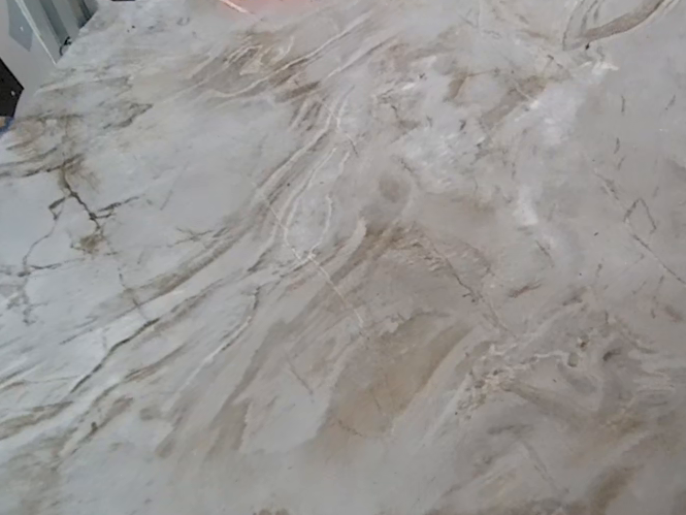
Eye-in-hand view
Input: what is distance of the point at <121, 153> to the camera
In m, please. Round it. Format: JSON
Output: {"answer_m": 0.34}
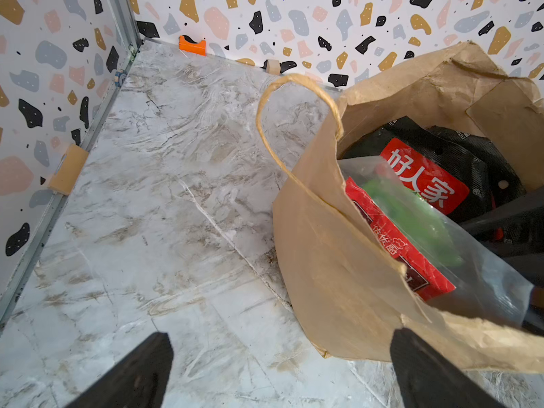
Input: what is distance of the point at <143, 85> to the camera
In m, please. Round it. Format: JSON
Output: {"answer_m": 0.49}
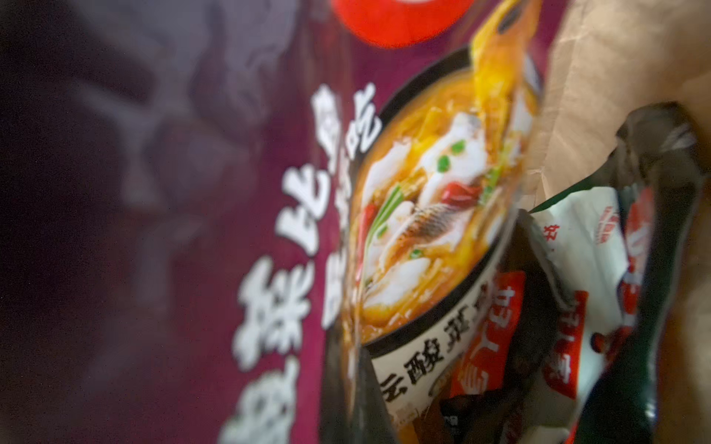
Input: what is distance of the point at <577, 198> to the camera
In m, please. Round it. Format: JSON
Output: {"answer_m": 0.15}
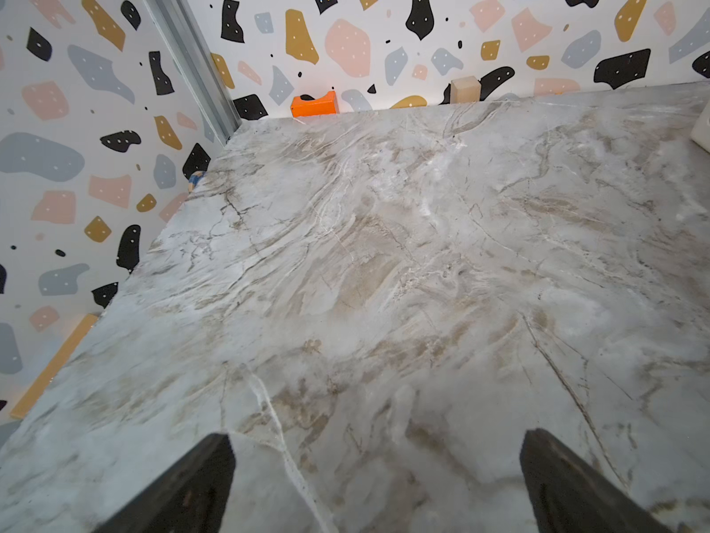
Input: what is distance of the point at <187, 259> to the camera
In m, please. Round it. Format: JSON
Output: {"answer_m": 0.28}
